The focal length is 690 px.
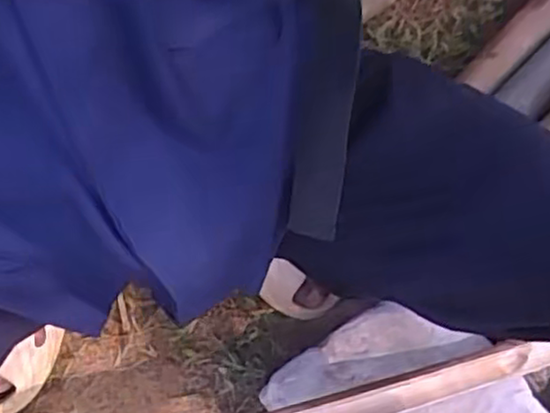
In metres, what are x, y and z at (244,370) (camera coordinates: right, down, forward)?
(-0.033, 0.172, 0.710)

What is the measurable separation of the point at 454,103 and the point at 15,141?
1.062ft

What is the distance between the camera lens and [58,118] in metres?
0.302

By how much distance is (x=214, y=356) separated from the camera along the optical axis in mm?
714

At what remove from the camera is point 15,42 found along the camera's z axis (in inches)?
10.57

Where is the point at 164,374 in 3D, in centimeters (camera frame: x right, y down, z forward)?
(-11.7, 17.8, 71.1)

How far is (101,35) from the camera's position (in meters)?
0.284

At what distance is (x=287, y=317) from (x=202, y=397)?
12.9cm

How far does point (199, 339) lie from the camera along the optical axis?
72.4 centimetres

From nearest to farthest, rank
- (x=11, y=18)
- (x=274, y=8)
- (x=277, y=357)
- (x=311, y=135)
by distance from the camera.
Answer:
(x=11, y=18)
(x=274, y=8)
(x=311, y=135)
(x=277, y=357)

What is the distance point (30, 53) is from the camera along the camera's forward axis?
27.3 centimetres

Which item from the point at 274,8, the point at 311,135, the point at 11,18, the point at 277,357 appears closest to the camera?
the point at 11,18

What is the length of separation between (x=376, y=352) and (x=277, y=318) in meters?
0.140

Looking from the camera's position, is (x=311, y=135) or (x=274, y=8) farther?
(x=311, y=135)

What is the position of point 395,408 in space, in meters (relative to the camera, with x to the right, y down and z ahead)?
(0.102, 0.172, 0.583)

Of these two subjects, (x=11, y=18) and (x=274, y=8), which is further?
(x=274, y=8)

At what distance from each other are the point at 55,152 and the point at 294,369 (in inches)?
14.95

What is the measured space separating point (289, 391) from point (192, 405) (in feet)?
0.417

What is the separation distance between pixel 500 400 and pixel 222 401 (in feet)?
0.889

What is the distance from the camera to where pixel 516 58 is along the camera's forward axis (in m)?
0.903

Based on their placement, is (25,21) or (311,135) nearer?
(25,21)

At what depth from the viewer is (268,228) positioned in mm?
469

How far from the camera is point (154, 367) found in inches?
28.11
